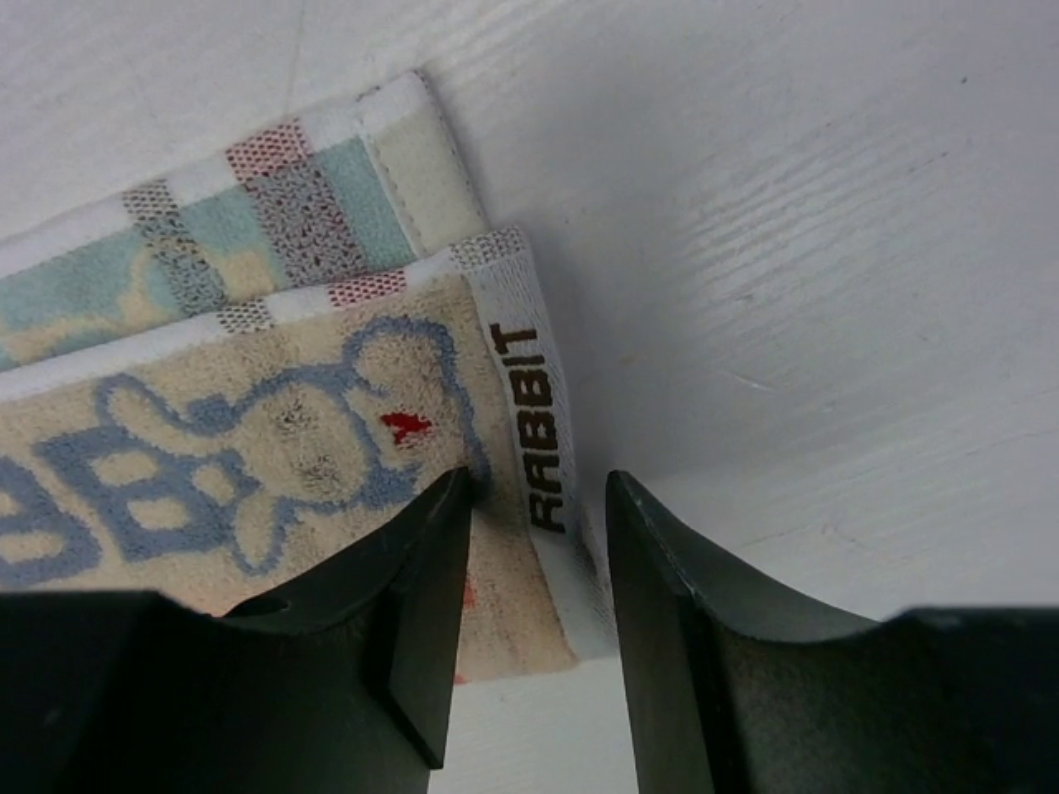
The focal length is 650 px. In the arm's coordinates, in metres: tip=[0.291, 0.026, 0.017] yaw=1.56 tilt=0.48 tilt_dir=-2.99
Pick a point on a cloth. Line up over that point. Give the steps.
Cloth: at (354, 186)
Going straight down, the gripper lands at: (536, 484)
Offset right in the picture ≈ -0.036 m
Offset up in the picture ≈ 0.065 m
Picture right, in the arm's axes = (cos(yaw), sin(yaw)) = (cos(1.56), sin(1.56)) = (0.011, 1.000)
Picture up, in the arm's axes = (-sin(yaw), cos(yaw)) = (-1.000, 0.011)
Move = offset right × picture right + offset up × picture up = -0.036 × (0.011, 1.000) + 0.065 × (-1.000, 0.011) = (-0.065, -0.035) m
Target = tip + move = (0.291, 0.026) + (-0.065, -0.035) = (0.226, -0.009) m
Length of the move = √((-0.065)² + (-0.035)²) = 0.074 m
Lined up before the move (within 0.02 m)? 0.074 ≥ 0.02, so no
